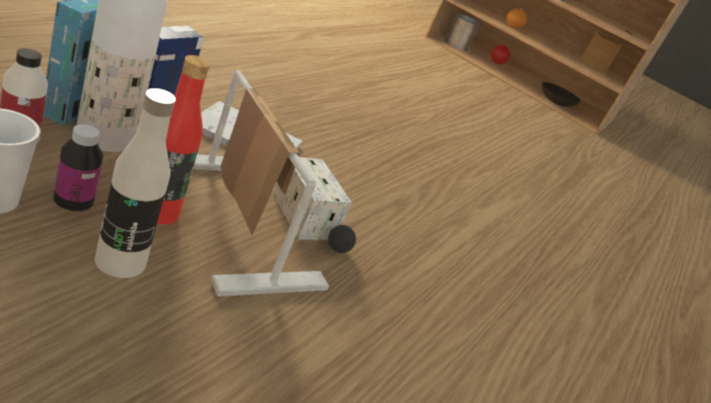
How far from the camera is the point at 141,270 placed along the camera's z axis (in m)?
0.796

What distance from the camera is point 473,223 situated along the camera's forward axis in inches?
48.48

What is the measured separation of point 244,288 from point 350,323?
149 millimetres

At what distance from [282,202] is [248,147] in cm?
14.5

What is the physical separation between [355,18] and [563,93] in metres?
0.738

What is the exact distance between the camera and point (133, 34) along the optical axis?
89.5 cm

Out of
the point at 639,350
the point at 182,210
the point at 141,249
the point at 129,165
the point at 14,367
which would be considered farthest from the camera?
the point at 639,350

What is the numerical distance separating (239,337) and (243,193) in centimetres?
22.2

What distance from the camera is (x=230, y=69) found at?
140.8cm

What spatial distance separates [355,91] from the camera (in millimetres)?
1570

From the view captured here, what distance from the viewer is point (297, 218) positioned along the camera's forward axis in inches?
31.75

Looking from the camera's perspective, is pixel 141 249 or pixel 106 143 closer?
pixel 141 249

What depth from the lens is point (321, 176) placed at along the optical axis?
100.8 centimetres

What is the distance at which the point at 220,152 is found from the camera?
110.6 cm

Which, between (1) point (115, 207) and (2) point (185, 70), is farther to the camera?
(2) point (185, 70)

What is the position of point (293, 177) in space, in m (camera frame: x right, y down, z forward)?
(-0.094, -0.036, 0.998)

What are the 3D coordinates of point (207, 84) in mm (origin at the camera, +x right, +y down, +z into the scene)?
(-295, -233, 1305)
